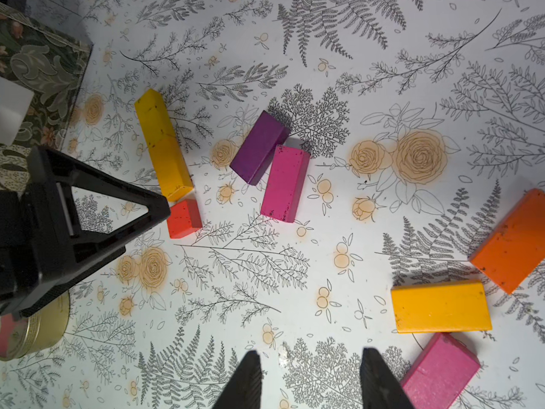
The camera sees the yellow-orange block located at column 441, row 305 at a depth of 18.3 centimetres.
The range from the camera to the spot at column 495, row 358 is 17.8 centimetres.
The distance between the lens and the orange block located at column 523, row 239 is 16.4 centimetres.
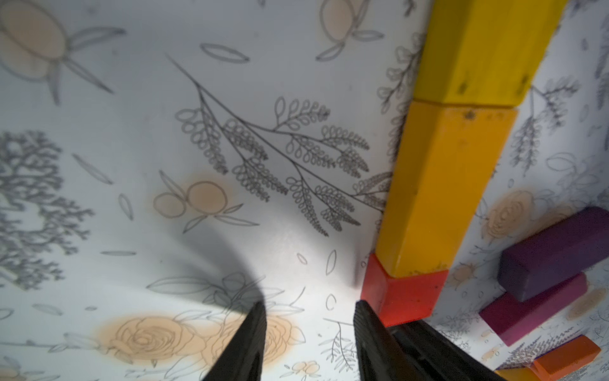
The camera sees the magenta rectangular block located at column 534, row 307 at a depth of 13.2 centimetres.
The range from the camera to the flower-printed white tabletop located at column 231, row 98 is 5.7 centimetres.
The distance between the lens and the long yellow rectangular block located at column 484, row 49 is 5.3 centimetres.
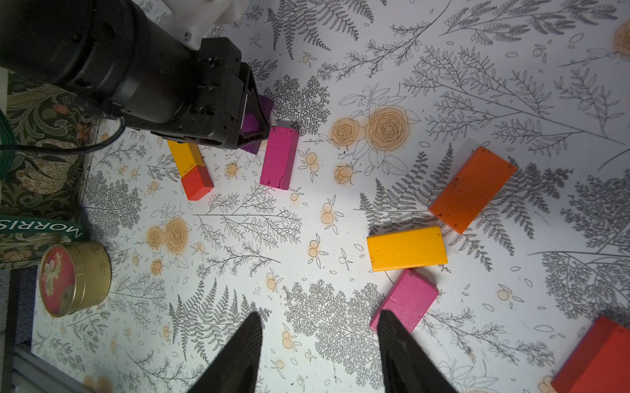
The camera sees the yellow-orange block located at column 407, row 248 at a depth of 18.6 centimetres.
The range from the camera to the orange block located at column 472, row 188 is 17.3 centimetres.
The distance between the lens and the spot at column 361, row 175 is 21.6 centimetres.
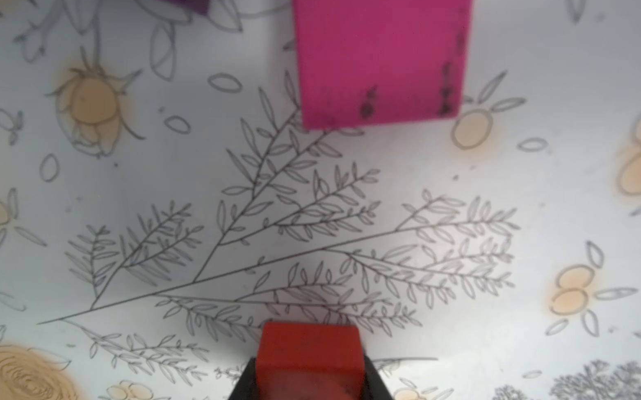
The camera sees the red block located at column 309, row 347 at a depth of 8.1 centimetres.
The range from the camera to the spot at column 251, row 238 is 7.7 centimetres.
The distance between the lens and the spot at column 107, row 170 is 7.0 centimetres.
